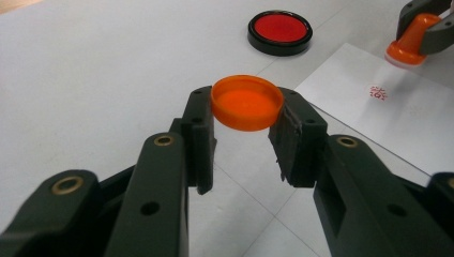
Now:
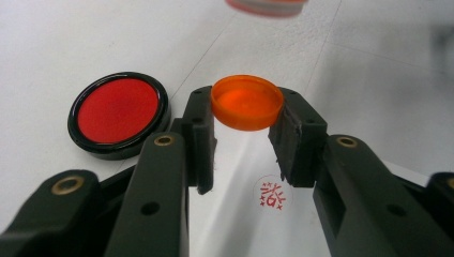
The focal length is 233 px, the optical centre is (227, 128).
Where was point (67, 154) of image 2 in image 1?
[243, 46]
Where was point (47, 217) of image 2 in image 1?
on the gripper
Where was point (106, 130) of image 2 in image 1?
[273, 35]
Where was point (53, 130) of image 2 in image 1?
[232, 33]
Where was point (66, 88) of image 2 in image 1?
[238, 15]
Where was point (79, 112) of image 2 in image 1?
[255, 24]
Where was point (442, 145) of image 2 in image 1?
out of view
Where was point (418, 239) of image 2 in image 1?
on the gripper
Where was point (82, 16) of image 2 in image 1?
out of view
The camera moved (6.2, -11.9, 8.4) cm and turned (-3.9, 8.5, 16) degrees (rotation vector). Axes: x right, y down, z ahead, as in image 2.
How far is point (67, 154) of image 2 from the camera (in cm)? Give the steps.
Same point in image 1: (243, 46)
Lens distortion: small
Corrected for the turn = (243, 46) rotated by (3.9, -8.5, -16) degrees = (182, 31)
Parallax in y = 31 − 154 = -123 px
Pixels from centre = 31 − 128 = -97 px
Depth = (focal length × move down − pixels from centre × move ahead) ÷ parallax = (233 × (-11.9) − (-97) × 8.4) ÷ (-123) = (-2772.7 − (-814.8)) ÷ (-123) = -1957.9 ÷ (-123) = 15.9 cm
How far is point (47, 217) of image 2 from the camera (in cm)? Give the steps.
Same point in image 1: it moves with the camera, so can't triangulate
Depth by eye ≈ 4.7 cm
